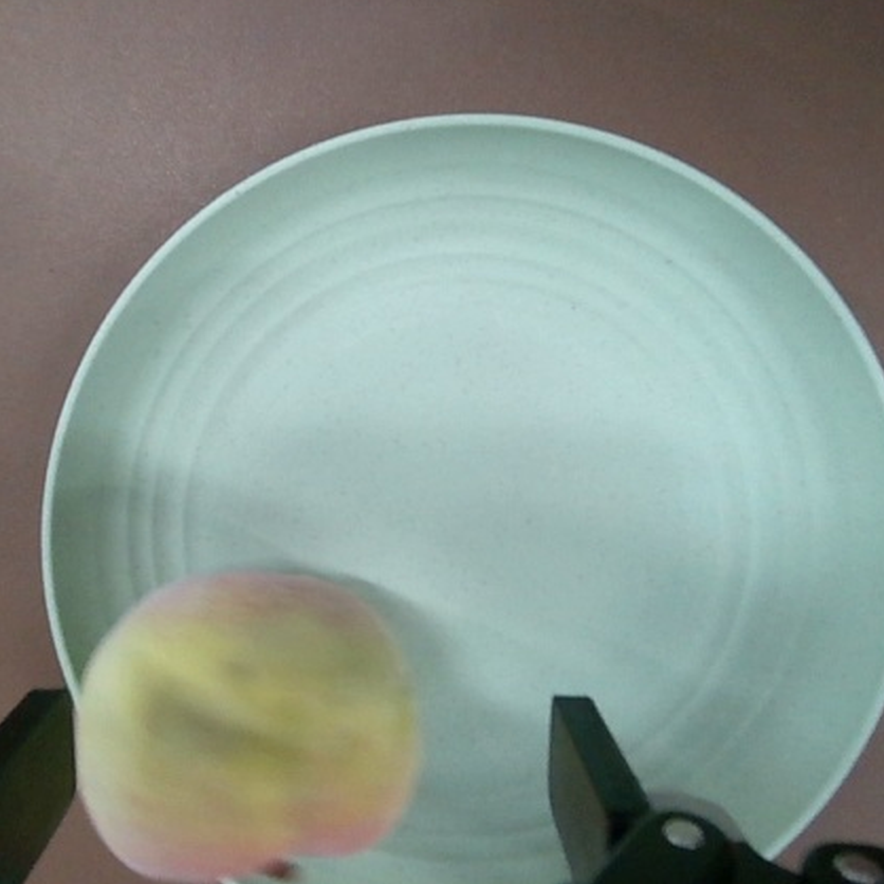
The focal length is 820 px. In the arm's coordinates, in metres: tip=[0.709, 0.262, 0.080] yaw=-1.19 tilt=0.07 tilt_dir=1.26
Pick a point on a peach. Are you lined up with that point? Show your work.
Peach: at (248, 728)
Where the gripper would land: (341, 628)
Offset right in the picture ~ -0.019 m
Offset up in the picture ~ -0.014 m
Picture right, in the arm's axes = (cos(yaw), sin(yaw)) = (cos(-1.19), sin(-1.19)) = (0.372, -0.928)
Picture up, in the arm's axes = (-sin(yaw), cos(yaw)) = (0.928, 0.372)
Move = offset right * picture right + offset up * picture up = -0.019 * (0.372, -0.928) + (-0.014) * (0.928, 0.372) = (-0.020, 0.012) m
New position = tip + move = (0.709, 0.262) + (-0.020, 0.012) = (0.689, 0.274) m
Distance to move = sqrt((-0.020)**2 + 0.012**2) = 0.023 m
Lined up (within 0.02 m)? 0.023 >= 0.02, so no
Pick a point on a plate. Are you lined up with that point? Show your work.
Plate: at (491, 371)
Where the gripper would land: (341, 628)
Offset right in the picture ~ 0.043 m
Offset up in the picture ~ 0.067 m
Picture right, in the arm's axes = (cos(yaw), sin(yaw)) = (cos(-1.19), sin(-1.19)) = (0.372, -0.928)
Picture up, in the arm's axes = (-sin(yaw), cos(yaw)) = (0.928, 0.372)
Move = offset right * picture right + offset up * picture up = 0.043 * (0.372, -0.928) + 0.067 * (0.928, 0.372) = (0.078, -0.015) m
New position = tip + move = (0.709, 0.262) + (0.078, -0.015) = (0.787, 0.247) m
Distance to move = sqrt(0.078**2 + (-0.015)**2) = 0.079 m
Lined up (within 0.02 m)? 0.079 >= 0.02, so no
